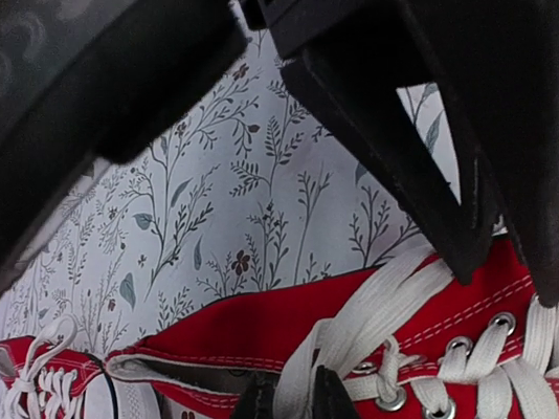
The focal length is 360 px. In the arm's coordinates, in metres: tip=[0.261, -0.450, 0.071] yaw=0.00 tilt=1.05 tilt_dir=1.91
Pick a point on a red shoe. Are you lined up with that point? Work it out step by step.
Red shoe: at (90, 416)
Where the gripper would land if lowered straight down: (294, 384)
Gap right in the image: about -0.147 m
Gap up in the image: about -0.030 m
Image right, in the arm's axes = (cos(yaw), sin(yaw)) = (cos(0.00), sin(0.00)) = (1.000, 0.000)
Image up, in the arm's axes = (-sin(yaw), cos(yaw)) = (0.000, 1.000)
Move = gap right * image right + gap up * image up = -0.147 * (1.000, 0.000) + (-0.030) * (0.000, 1.000) = (-0.147, -0.030) m
New position = tip + move = (0.261, -0.450) + (-0.147, -0.030) = (0.114, -0.480) m
Length of the move = sqrt((-0.147)^2 + (-0.030)^2) = 0.150 m
Lined up (within 0.02 m)? 0.150 >= 0.02, so no
